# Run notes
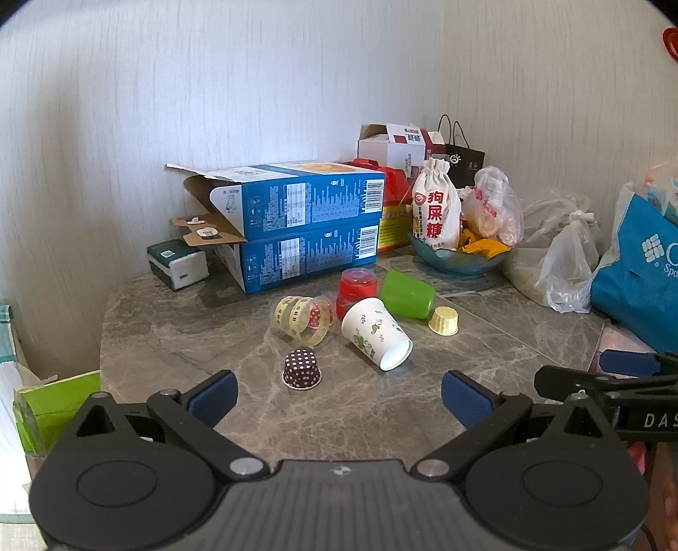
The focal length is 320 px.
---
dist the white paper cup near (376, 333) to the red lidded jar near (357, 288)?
The vector from the white paper cup near (376, 333) to the red lidded jar near (357, 288) has a length of 3.7 in.

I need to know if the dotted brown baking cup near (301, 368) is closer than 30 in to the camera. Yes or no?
Yes

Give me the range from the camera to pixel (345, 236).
Measured from the camera, pixel (345, 236) is 24.2 in away.

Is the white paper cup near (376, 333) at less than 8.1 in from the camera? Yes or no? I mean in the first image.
No

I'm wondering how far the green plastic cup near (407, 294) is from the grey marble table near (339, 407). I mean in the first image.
The distance of the grey marble table near (339, 407) from the green plastic cup near (407, 294) is about 8.3 in.

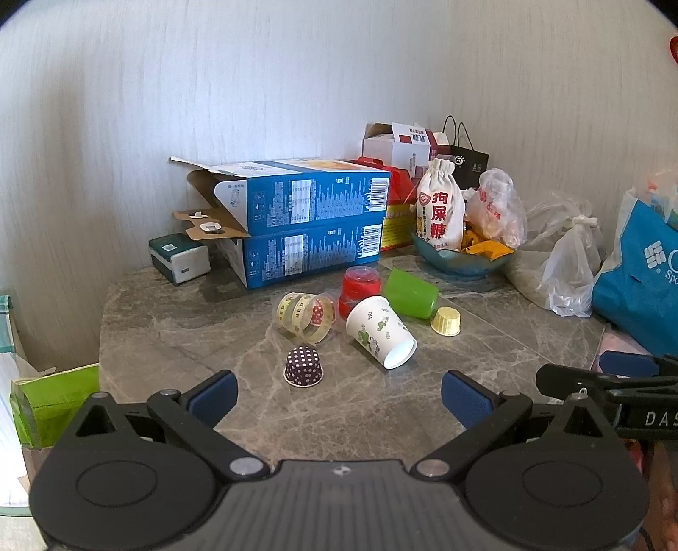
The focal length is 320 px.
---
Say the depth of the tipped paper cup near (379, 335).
In this image, the depth of the tipped paper cup near (379, 335) is roughly 14.9 in.

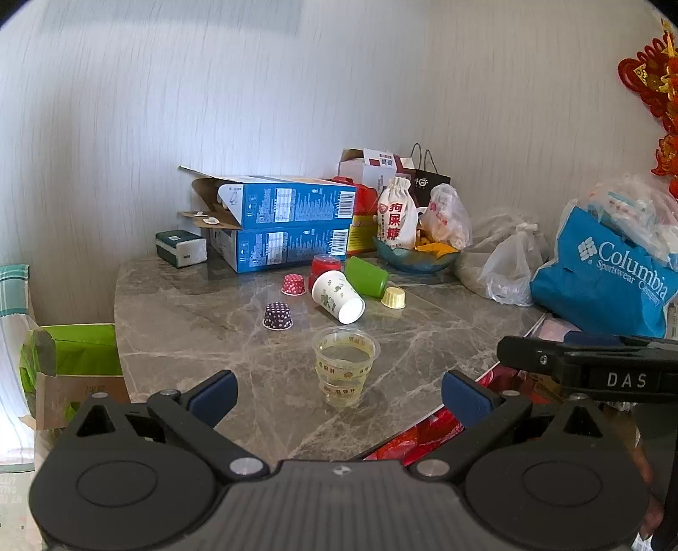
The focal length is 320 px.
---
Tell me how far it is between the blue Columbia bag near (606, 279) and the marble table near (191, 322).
A straight line from the blue Columbia bag near (606, 279) to the marble table near (191, 322) would be 32.3 in long.

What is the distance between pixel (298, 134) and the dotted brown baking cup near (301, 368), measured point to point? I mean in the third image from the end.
The straight-line distance between pixel (298, 134) and the dotted brown baking cup near (301, 368) is 24.4 in.

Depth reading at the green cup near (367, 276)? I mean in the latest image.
In camera coordinates, the green cup near (367, 276) has a depth of 24.0 in.

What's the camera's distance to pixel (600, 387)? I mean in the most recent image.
The photo places pixel (600, 387) at a depth of 4.3 in.

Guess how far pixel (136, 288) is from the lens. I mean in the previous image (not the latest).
The camera is separated from pixel (136, 288) by 21.0 in.

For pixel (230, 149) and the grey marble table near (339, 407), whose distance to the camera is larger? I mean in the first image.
As for pixel (230, 149) and the grey marble table near (339, 407), the farther away is pixel (230, 149).

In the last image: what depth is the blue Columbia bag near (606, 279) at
The photo places the blue Columbia bag near (606, 279) at a depth of 19.7 in.

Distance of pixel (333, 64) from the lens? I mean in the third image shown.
Pixel (333, 64) is at a depth of 32.1 in.

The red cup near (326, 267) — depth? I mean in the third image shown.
The red cup near (326, 267) sits 23.2 in from the camera.

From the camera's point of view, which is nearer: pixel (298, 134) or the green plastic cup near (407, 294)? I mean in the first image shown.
Of the two, pixel (298, 134) and the green plastic cup near (407, 294), the one nearest the camera is the green plastic cup near (407, 294).

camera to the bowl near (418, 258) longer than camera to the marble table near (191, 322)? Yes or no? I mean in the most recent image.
Yes

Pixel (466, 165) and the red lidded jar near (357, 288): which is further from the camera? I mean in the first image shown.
Of pixel (466, 165) and the red lidded jar near (357, 288), the more remote from the camera is pixel (466, 165).

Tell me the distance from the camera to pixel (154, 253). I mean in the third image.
Pixel (154, 253) sits 29.3 in from the camera.

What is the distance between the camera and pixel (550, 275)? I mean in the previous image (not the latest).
The z-distance from the camera to pixel (550, 275) is 20.8 in.

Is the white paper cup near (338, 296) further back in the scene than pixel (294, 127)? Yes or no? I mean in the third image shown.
No

